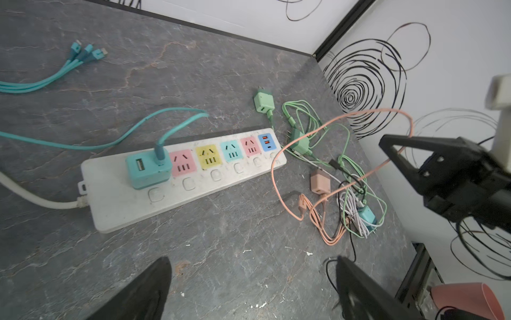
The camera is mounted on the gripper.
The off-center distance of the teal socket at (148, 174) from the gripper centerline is four inches left.
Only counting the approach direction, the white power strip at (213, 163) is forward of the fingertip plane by seven inches.
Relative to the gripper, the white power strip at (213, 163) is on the left.
